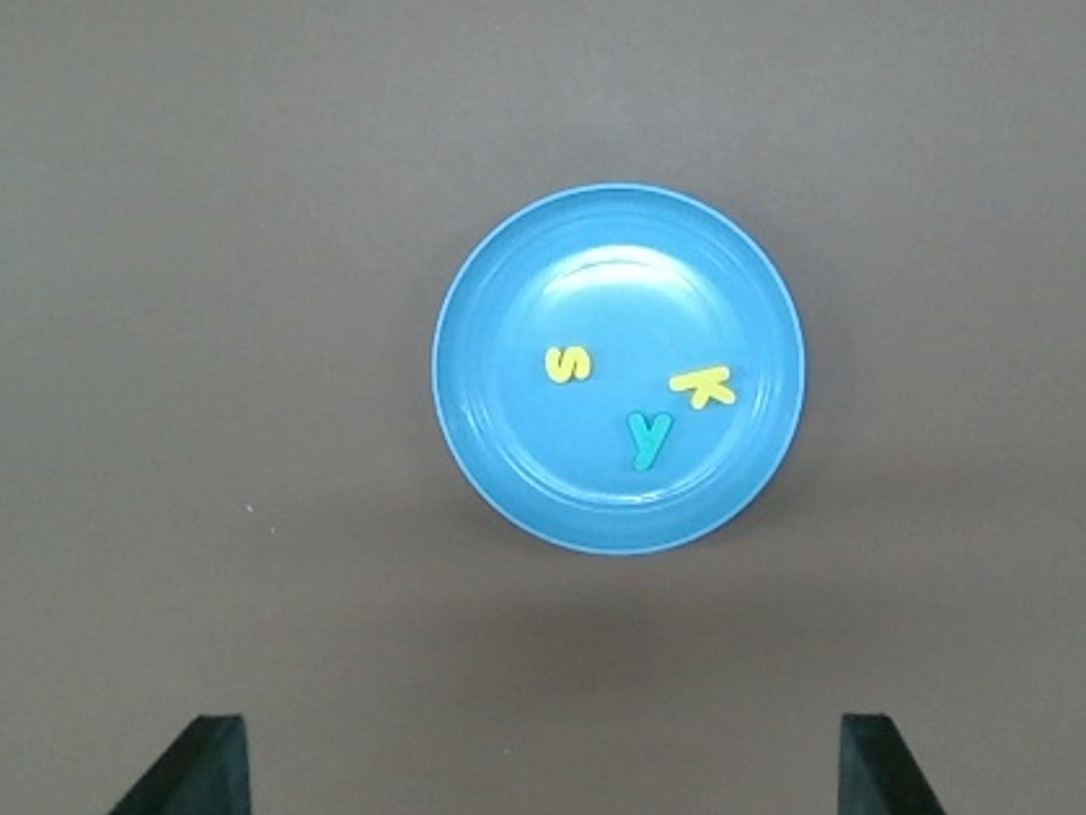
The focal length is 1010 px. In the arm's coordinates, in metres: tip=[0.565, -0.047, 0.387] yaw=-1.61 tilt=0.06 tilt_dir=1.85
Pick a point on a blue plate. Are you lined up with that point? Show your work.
Blue plate: pixel (616, 366)
Where the gripper would land: (631, 396)
Error right in the picture ~ -0.008 m
Error up in the picture ~ 0.017 m
Picture right, in the arm's axes = (cos(yaw), sin(yaw)) = (cos(-1.61), sin(-1.61)) = (-0.039, -0.999)
Picture up, in the arm's axes = (-sin(yaw), cos(yaw)) = (0.999, -0.039)
Move = error right * picture right + error up * picture up = -0.008 * (-0.039, -0.999) + 0.017 * (0.999, -0.039) = (0.017, 0.007) m
New position = tip + move = (0.565, -0.047) + (0.017, 0.007) = (0.582, -0.040) m
Length of the move = sqrt(0.017**2 + 0.007**2) = 0.018 m
Lined up (within 0.02 m)? 0.018 < 0.02, so yes
